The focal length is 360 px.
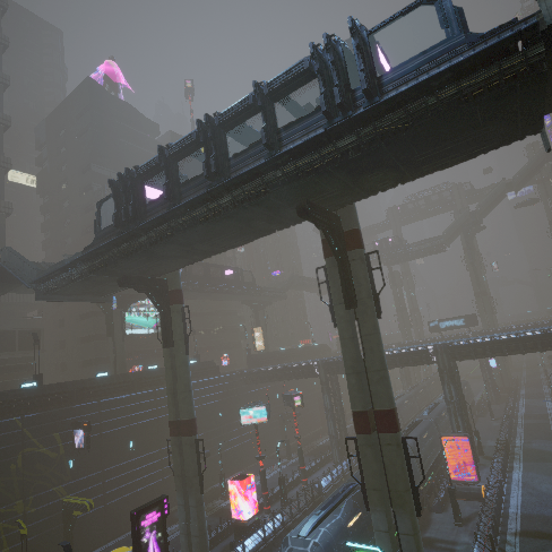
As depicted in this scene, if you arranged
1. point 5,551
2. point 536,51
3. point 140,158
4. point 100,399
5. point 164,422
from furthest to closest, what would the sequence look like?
point 140,158 > point 164,422 > point 100,399 > point 5,551 > point 536,51

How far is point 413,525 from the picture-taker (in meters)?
15.6

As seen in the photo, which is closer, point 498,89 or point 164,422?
point 498,89

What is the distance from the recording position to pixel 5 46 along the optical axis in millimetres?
51530

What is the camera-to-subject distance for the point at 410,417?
165 feet

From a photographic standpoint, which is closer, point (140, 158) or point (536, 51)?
point (536, 51)

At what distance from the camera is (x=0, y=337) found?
138 ft

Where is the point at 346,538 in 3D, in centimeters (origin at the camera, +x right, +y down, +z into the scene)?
(368, 1360, 1816)

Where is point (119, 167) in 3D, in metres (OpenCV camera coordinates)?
(-23.54, -16.27, 56.46)

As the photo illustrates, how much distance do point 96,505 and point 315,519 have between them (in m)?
23.3

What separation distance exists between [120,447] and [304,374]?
20.7m

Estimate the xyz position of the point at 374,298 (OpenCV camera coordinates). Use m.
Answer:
(4.98, 1.11, 17.85)

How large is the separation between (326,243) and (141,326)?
129ft

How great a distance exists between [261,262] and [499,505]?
5875 centimetres

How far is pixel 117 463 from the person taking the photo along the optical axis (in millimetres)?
33988

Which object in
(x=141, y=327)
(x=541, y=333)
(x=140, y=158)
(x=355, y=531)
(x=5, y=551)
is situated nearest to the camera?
(x=355, y=531)

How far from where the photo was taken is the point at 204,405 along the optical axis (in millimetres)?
43161

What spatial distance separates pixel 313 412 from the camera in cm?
6150

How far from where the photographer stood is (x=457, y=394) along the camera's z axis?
3365 cm

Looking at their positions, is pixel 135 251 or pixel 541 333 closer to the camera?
pixel 135 251

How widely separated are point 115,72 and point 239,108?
189 ft

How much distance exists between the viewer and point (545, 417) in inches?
1774

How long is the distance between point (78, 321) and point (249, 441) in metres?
27.3
